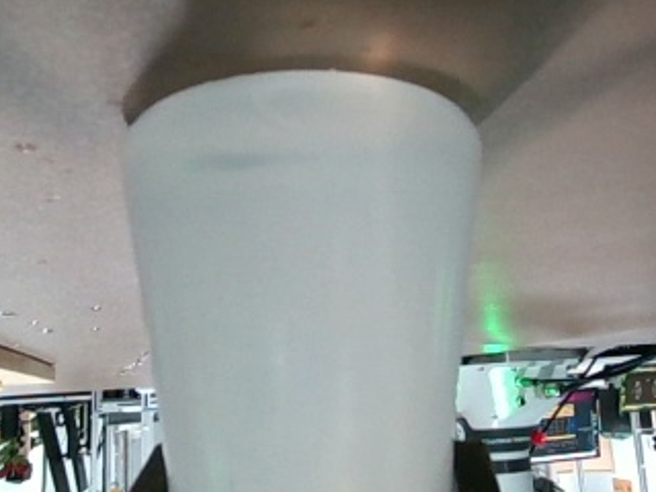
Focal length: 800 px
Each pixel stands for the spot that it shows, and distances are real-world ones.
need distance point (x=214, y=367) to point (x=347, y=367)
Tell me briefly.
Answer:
Around 21 mm.
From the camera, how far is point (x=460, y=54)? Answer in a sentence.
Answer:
That's 125 mm.
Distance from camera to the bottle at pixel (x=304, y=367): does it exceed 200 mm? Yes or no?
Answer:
No
